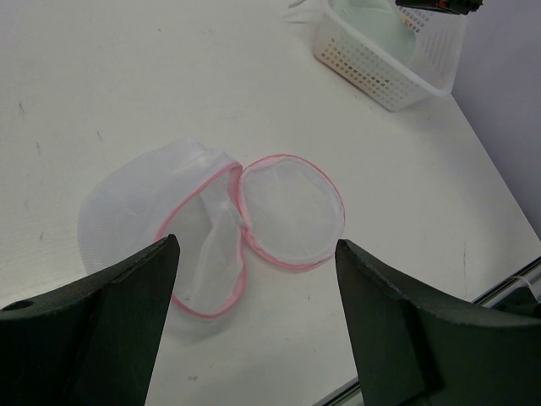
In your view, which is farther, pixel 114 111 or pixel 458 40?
pixel 458 40

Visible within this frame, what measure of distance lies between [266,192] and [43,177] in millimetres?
263

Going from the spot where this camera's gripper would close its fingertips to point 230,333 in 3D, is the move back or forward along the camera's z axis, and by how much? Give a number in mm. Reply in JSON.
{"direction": "forward", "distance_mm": 221}

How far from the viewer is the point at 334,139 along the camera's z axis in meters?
0.545

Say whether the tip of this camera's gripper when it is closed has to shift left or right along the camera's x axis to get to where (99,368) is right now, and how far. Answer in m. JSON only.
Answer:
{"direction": "left", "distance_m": 0.037}

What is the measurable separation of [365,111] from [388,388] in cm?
58.1

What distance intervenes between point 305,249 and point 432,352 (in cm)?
38.5

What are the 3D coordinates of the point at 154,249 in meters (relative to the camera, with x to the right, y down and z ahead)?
(-0.044, 0.017, 0.127)

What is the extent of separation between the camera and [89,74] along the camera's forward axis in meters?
0.425

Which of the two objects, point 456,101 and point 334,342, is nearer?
point 334,342

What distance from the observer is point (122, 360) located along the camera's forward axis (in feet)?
0.312

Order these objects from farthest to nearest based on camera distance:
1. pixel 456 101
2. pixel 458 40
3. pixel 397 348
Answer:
pixel 456 101, pixel 458 40, pixel 397 348

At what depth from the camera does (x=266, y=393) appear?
362 millimetres

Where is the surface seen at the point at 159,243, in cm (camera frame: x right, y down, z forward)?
(-4.5, 1.6, 13.6)

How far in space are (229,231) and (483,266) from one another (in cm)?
46.1

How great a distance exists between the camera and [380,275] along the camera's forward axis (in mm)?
100

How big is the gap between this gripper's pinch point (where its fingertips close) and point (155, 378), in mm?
260

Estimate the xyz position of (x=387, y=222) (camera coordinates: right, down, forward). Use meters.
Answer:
(0.187, 0.028, 0.521)

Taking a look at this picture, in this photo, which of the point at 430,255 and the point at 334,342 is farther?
the point at 430,255

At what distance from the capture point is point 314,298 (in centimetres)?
42.5

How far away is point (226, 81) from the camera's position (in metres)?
0.506

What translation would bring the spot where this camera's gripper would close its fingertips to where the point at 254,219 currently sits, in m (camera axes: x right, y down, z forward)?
(-0.013, 0.001, 0.286)

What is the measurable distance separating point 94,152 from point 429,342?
41.3 centimetres

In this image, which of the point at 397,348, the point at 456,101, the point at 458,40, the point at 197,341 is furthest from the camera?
the point at 456,101

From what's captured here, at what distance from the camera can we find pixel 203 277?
14.95 inches

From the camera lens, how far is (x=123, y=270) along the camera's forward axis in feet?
0.337

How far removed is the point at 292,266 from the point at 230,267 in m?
0.083
